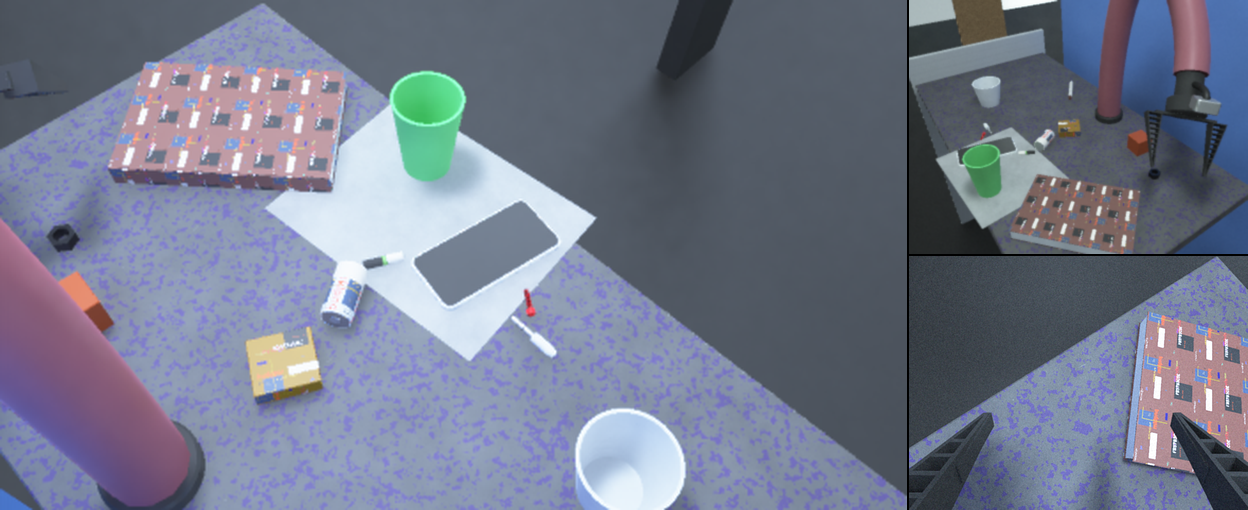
* **measured distance point column 1121, row 271 to the book at pixel column 1187, row 386:** 130.7 cm
* **real distance point column 986, row 352 to point column 990, row 436:** 95.3 cm
* **the book at pixel column 1187, row 386 observed depth:** 25.1 cm
* **camera range to point column 1015, row 356:** 111.0 cm
* **point column 1079, row 438 camera depth:** 24.1 cm
* **nearer item, point column 986, row 352 vs point column 1093, row 403:** Point column 1093, row 403
* **point column 1121, row 271 depth estimate:** 136.8 cm
* **camera depth of point column 1064, row 267:** 130.5 cm
